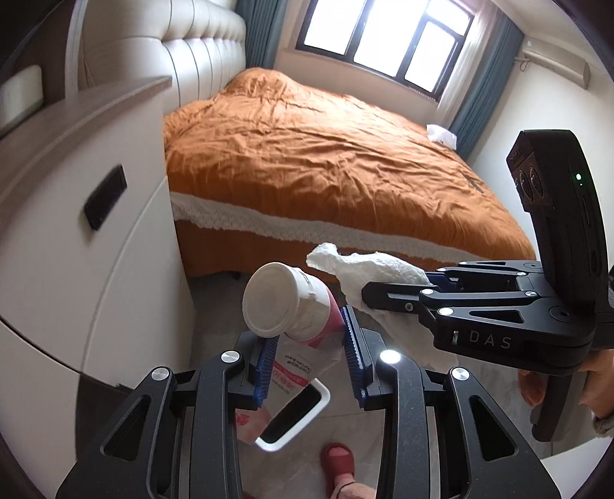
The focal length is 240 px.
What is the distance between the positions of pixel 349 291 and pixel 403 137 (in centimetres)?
147.0

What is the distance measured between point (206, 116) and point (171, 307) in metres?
0.704

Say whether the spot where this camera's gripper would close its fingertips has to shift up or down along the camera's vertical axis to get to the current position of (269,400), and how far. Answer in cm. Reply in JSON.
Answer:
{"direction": "down", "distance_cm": 4.1}

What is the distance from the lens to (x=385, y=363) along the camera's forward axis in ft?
0.229

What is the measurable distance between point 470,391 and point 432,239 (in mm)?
752

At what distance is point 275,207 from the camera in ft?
1.937

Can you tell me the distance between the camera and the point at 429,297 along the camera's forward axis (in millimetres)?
107

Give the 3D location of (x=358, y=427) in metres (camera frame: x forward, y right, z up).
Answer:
(0.664, 0.183, -0.604)

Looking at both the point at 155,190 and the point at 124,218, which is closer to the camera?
the point at 124,218

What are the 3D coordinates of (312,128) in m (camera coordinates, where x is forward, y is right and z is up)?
(0.868, 0.024, 0.529)

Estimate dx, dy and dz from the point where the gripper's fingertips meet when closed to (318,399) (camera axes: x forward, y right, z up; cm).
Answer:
(34.4, 2.8, -29.3)

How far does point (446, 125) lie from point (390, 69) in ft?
2.663

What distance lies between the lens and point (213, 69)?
780 millimetres

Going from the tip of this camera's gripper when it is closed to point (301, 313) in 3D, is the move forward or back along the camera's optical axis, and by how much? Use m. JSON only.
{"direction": "back", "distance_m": 0.044}

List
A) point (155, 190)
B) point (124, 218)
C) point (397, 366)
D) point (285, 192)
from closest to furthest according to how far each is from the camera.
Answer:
point (397, 366)
point (124, 218)
point (155, 190)
point (285, 192)

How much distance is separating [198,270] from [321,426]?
67.7cm

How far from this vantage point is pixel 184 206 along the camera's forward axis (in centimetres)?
53.5

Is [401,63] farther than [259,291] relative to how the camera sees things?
Yes

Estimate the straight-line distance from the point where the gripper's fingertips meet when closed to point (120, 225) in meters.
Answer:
0.243

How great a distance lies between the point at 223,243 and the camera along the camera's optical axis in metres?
0.678

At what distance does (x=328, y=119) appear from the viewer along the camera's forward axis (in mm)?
1029

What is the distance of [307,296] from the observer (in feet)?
0.285

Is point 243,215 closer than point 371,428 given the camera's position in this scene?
Yes

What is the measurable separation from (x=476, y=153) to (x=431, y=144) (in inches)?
42.43

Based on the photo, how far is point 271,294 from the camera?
3.30 inches

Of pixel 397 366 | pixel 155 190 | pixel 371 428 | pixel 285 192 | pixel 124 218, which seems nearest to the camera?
pixel 397 366

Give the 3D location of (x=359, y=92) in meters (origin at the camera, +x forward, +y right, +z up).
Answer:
(1.851, 0.515, 1.596)
